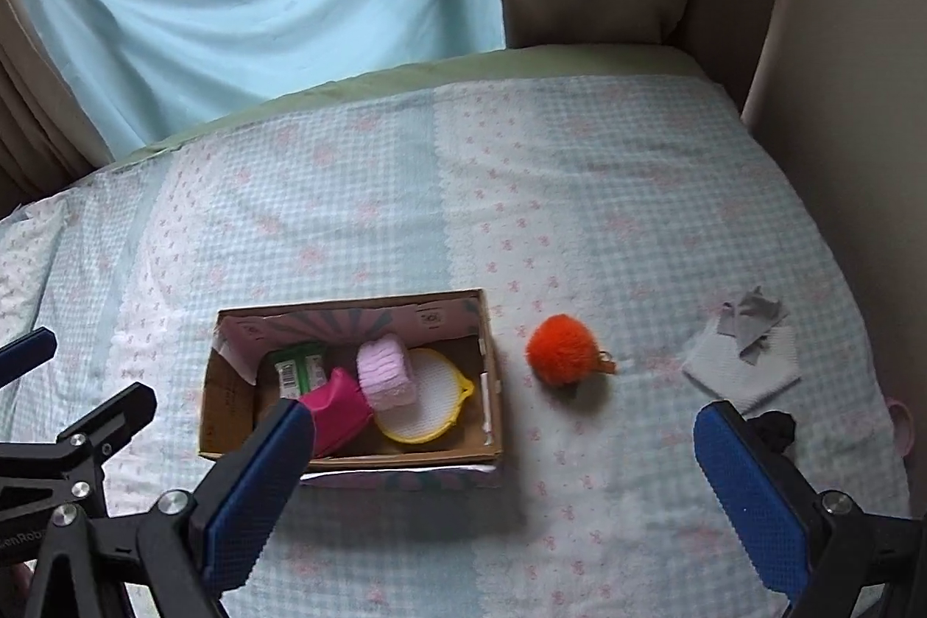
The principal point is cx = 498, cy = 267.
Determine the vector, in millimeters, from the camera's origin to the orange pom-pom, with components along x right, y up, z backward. (62, -75, -438)
